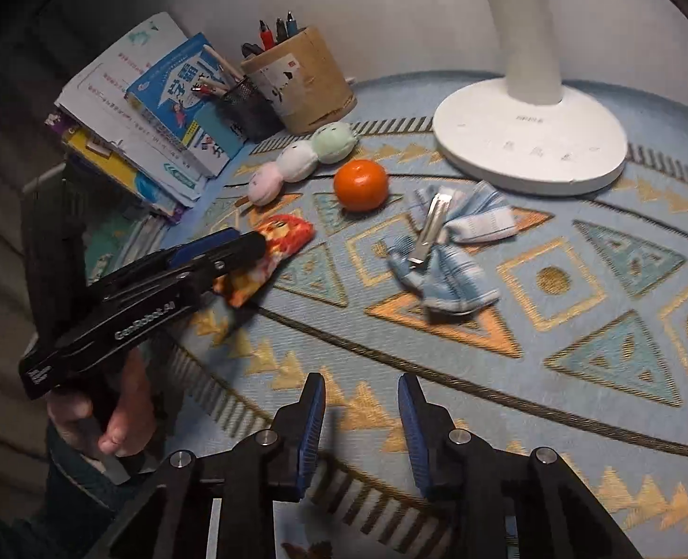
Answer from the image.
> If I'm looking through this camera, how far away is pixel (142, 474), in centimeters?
14 centimeters
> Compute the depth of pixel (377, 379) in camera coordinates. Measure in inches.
6 inches
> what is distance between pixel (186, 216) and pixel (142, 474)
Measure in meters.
0.36 meters
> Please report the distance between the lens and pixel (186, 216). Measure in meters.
0.39 meters
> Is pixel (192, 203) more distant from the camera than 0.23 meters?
yes
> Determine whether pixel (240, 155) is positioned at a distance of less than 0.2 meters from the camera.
no
